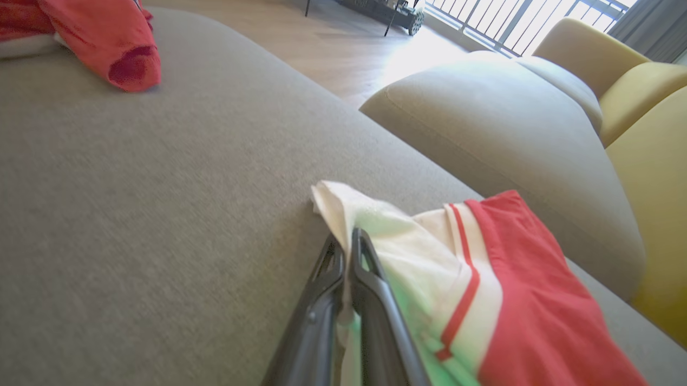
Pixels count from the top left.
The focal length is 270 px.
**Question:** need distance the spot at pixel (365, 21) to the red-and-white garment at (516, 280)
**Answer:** around 95.3 inches

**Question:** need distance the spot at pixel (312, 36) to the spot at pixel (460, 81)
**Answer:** around 45.6 inches

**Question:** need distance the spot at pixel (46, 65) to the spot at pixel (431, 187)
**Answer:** around 12.2 inches

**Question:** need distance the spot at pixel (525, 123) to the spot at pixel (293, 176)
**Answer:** around 23.2 inches

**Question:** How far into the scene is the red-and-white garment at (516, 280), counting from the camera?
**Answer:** around 5.2 inches

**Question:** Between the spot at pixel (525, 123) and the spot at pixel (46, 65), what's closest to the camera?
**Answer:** the spot at pixel (46, 65)

